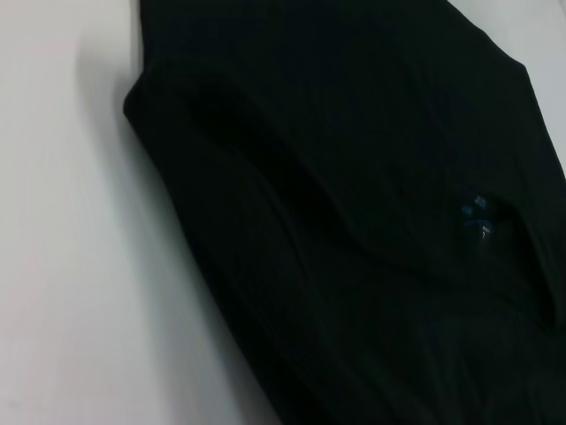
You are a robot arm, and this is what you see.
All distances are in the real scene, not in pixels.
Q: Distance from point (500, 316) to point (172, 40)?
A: It's about 25.6 cm.
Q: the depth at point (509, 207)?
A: It's 41.9 cm away.
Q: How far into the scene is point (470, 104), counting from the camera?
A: I'd say 46.6 cm.
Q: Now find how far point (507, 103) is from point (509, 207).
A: Close to 15.4 cm.
